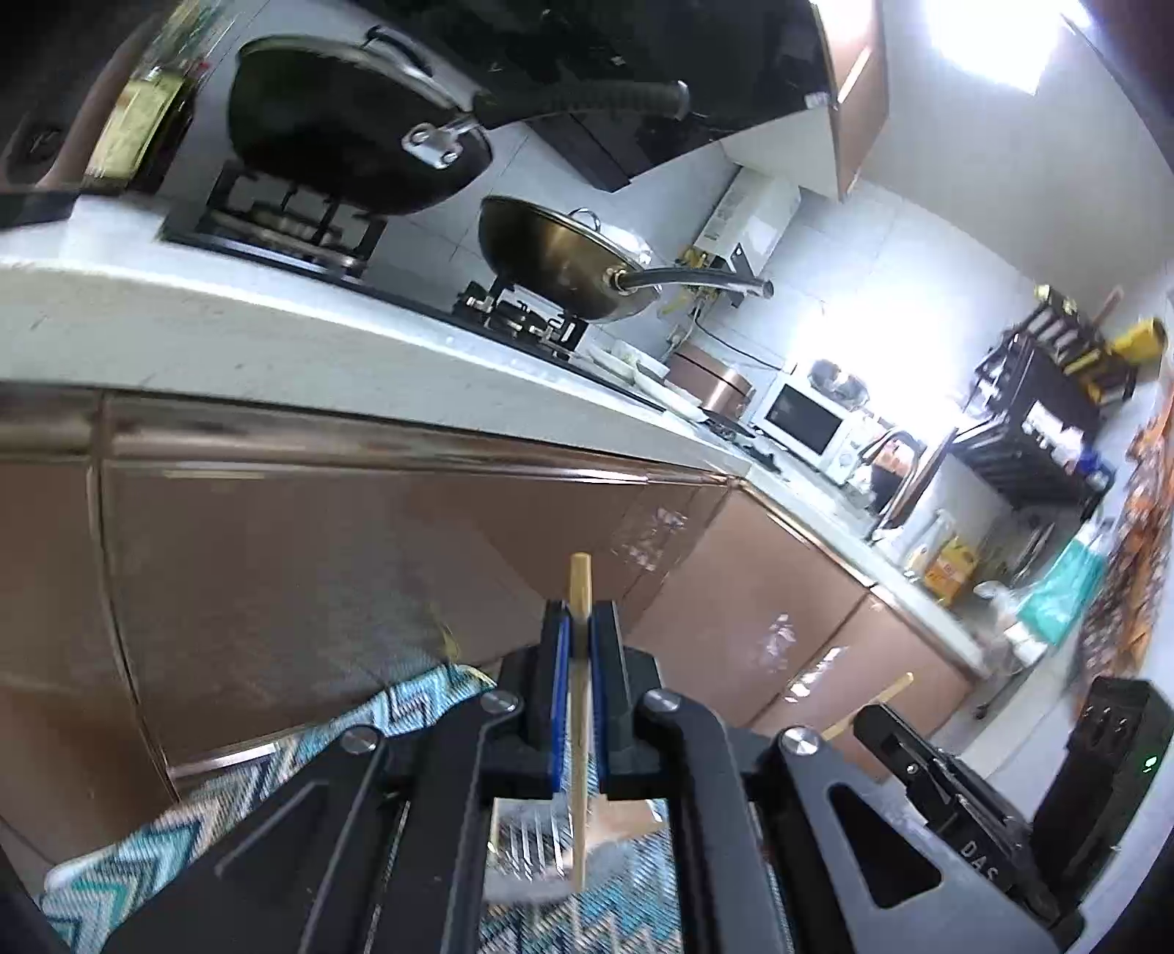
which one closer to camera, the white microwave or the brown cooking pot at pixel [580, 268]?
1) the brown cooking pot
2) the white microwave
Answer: 1
